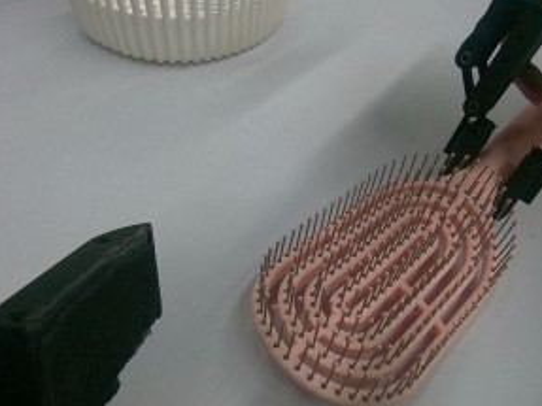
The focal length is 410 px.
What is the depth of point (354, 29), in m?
0.329
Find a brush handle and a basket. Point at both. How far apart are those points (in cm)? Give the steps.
Brush handle: pixel (531, 131), depth ≈ 21.9 cm
Basket: pixel (163, 23), depth ≈ 23.1 cm
Difference in the image plane ≈ 21.2 cm
Depth difference = 23.1 − 21.9 = 1.2 cm
Total distance = √(difference in the image plane² + depth difference²) = √(21.2² + 1.2²) = 21.2 cm
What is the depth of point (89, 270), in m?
0.068
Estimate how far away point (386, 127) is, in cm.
25.2
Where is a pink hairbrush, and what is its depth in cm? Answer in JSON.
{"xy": [378, 278], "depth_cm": 16.7}
